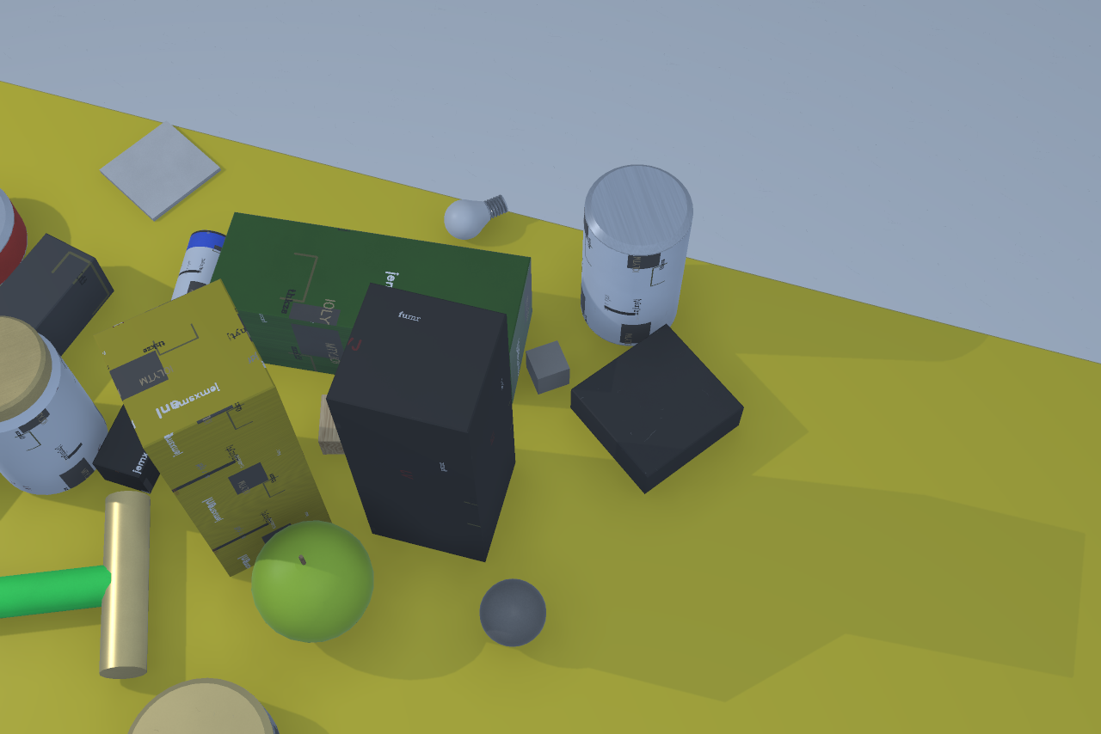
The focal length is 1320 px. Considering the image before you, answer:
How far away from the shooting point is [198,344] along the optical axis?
0.667 m

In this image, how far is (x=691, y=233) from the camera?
2046 millimetres

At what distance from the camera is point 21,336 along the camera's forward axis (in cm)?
75.8

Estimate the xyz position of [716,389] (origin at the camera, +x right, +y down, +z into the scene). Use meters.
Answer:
(0.106, 0.015, 0.842)

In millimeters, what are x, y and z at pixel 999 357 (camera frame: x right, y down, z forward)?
(301, -7, 886)

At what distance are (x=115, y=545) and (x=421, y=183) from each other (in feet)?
4.442

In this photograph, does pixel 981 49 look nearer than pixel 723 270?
No

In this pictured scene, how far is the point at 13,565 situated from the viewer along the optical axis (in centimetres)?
81.9

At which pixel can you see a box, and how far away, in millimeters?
(212,422), 654 millimeters

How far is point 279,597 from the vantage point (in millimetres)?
748

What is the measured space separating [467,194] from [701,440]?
1308 mm

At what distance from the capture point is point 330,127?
214.0 cm

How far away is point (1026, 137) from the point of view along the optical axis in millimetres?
2131

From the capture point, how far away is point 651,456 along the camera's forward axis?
2.694 ft

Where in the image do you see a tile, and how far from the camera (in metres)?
(160, 170), 0.952 metres

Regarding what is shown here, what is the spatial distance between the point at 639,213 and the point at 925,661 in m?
0.319

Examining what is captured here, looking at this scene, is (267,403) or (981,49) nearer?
(267,403)

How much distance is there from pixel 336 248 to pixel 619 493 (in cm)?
23.9

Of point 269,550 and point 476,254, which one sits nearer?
point 269,550
